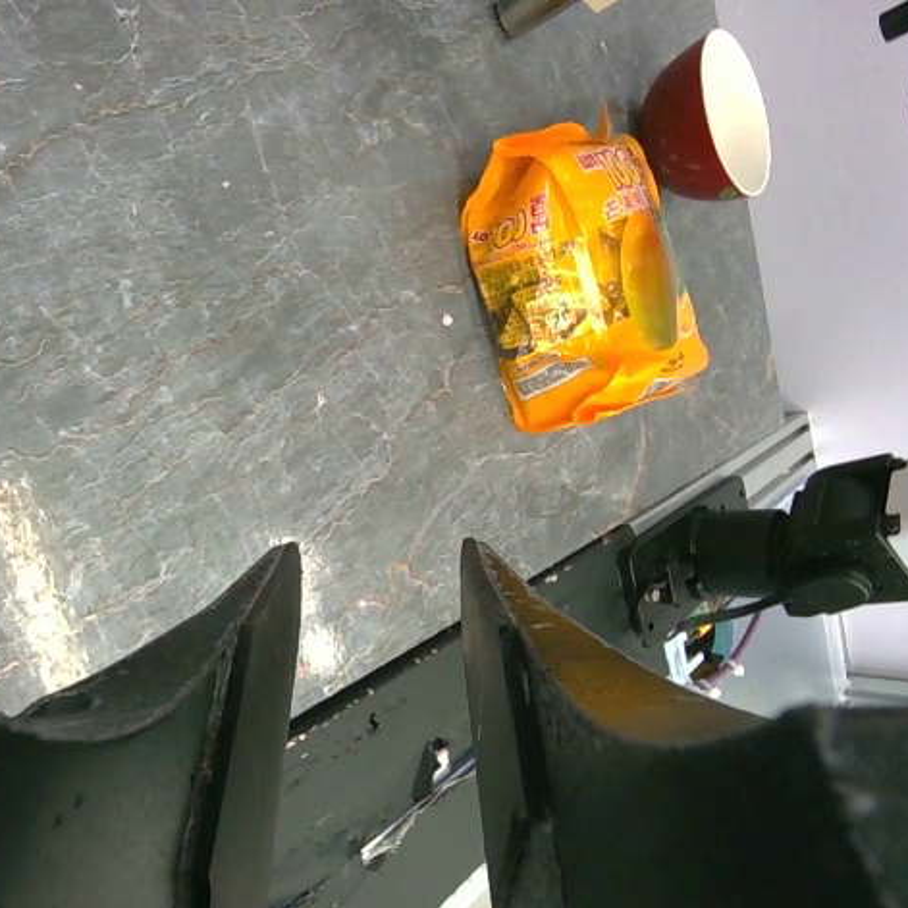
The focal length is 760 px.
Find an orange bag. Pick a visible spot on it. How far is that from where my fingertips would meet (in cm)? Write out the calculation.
Where the fingertips would meet: pixel (378, 560), depth ≈ 14.9 cm
Orange bag: pixel (588, 303), depth ≈ 39.0 cm
Ahead = object depth − fingertip depth = 39.0 − 14.9 = 24.1 cm
Right of the fingertips ≈ 10.6 cm
Down from the fingertips ≈ -10.2 cm
Distance = √(ahead² + right² + down²) = √(24.1² + 10.6² + (-10.2)²) = 28.2 cm
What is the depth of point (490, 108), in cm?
43.3
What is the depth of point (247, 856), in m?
0.09
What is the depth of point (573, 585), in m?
0.46
